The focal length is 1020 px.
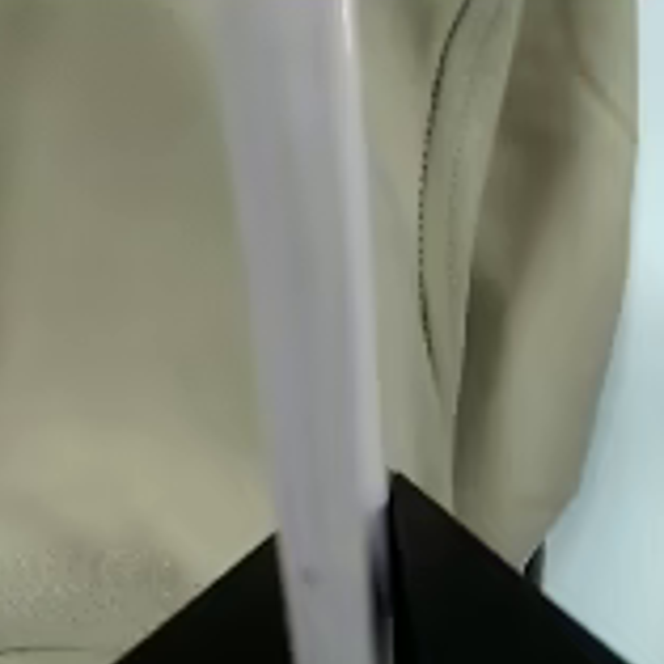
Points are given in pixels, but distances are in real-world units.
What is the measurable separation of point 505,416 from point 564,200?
72mm

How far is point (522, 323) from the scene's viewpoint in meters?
0.31

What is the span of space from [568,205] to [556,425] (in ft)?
0.23

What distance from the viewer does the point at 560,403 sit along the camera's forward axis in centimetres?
30.5

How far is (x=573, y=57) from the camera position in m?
0.33

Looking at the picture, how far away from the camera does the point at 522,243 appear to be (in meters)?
0.32

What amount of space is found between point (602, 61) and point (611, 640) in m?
0.19

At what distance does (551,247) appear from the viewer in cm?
31.6

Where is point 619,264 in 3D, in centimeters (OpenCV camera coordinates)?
(9.1, -2.2, 32.2)

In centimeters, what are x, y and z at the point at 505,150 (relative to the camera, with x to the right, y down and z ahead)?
(5.6, -5.9, 32.9)

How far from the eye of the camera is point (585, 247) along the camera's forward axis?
318 mm

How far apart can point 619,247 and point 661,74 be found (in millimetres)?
81

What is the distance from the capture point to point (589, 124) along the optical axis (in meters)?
0.33

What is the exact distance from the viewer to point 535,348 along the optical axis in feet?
1.01

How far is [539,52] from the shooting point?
1.092ft

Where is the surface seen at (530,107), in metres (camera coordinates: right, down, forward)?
(0.064, -0.072, 0.330)

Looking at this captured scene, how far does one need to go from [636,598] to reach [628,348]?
86mm

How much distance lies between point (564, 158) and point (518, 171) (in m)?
0.01
